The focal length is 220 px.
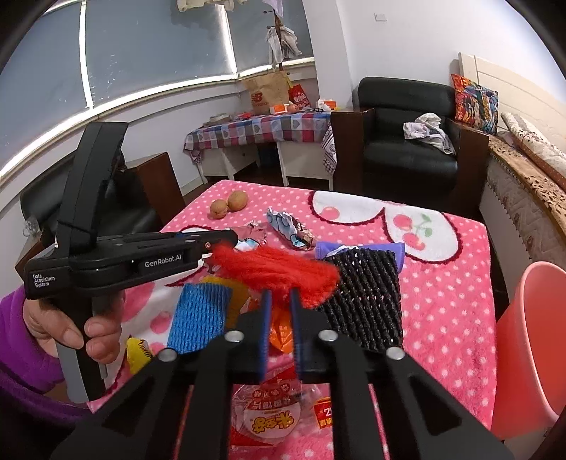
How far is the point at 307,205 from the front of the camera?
0.35 meters

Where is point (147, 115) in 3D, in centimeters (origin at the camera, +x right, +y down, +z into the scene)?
(-106.3, -99.1, 127.4)

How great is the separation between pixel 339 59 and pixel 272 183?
3.869 ft

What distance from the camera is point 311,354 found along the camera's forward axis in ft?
0.23

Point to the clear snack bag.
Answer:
(279, 418)

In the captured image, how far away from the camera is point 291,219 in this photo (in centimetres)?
28.0

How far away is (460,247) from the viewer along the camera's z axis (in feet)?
0.71

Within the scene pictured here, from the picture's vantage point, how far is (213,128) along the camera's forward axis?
1500mm

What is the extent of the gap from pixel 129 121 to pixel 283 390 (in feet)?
6.05

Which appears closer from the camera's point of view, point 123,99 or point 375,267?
point 375,267

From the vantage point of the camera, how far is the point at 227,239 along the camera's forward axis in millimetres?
193

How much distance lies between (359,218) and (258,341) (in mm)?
266

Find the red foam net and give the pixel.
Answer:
(279,269)

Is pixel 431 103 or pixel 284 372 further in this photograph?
pixel 431 103

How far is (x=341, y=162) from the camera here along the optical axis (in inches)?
46.04

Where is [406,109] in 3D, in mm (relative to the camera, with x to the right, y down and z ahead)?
(861, -900, 1123)

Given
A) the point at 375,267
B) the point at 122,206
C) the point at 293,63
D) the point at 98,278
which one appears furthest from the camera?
the point at 293,63

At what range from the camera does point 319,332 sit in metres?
0.08

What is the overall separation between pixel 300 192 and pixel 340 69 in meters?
1.62
